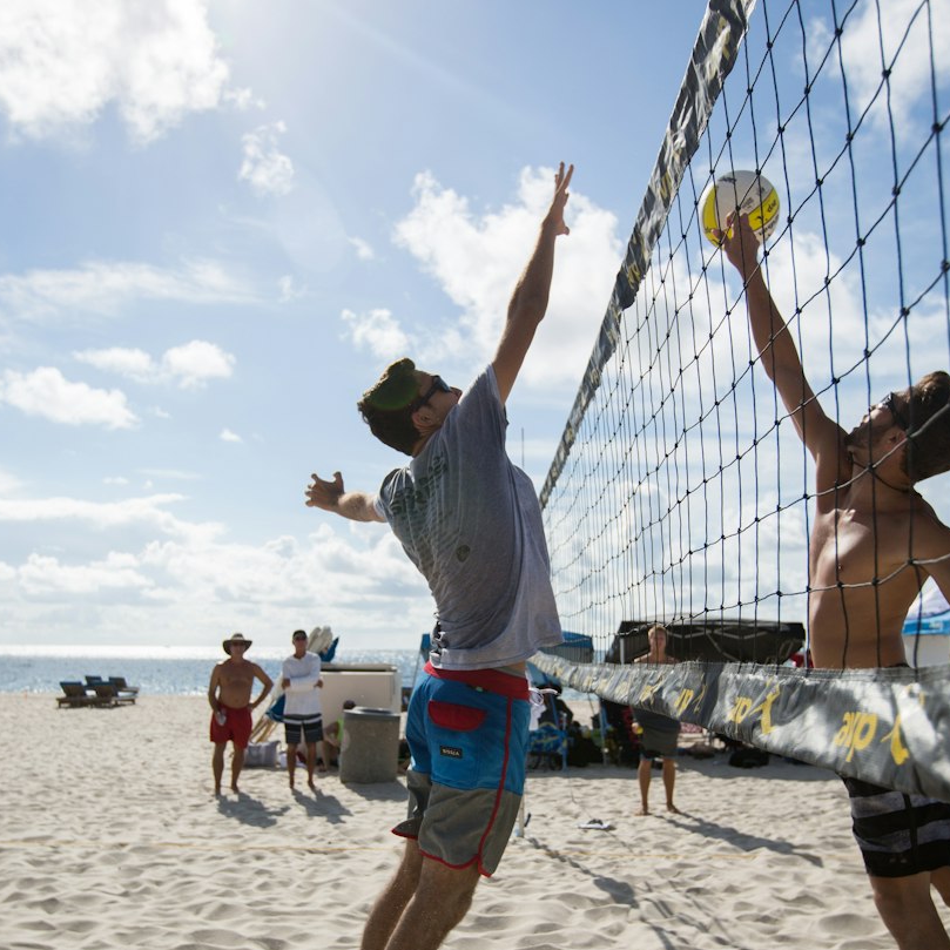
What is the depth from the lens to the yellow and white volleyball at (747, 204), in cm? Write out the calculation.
Opposite edges: (699, 208), (780, 208)
Real size parallel to the image plane ≈ 23.1 cm
Apparent size = 780 − 699 = 81 px
Focal length ≈ 970 px
Depth = focal length × real size / apparent size = 970 × 23.1 / 81 = 276.6 cm
